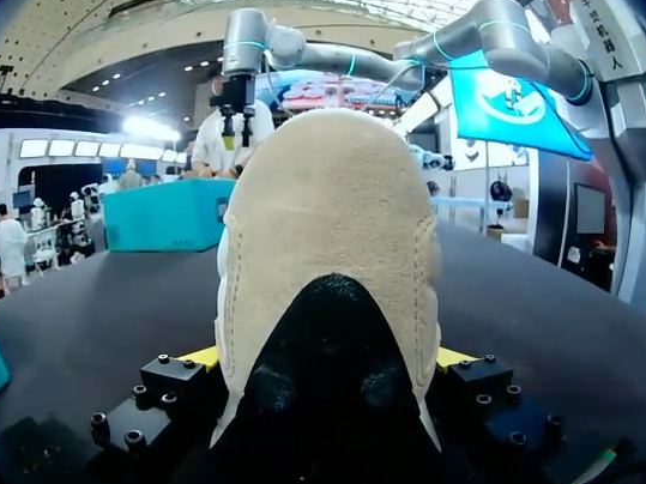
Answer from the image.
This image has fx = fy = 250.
The spot at [198, 114] sits 562.1 centimeters from the camera.
The photo places the spot at [295, 164] at a depth of 7.0 centimeters.
The depth of the spot at [277, 352] is 6.0 centimeters.
The distance of the spot at [198, 114] from the spot at [295, 164] is about 733.9 centimeters.
Straight-line distance, the spot at [254, 285] to the spot at [433, 83]: 632.0 centimeters.
The spot at [254, 285] has a depth from the camera of 6.9 centimeters.
The distance between the lens and the spot at [393, 157] is 7.2 centimeters.
The photo places the spot at [433, 83] at a depth of 456.7 centimeters.
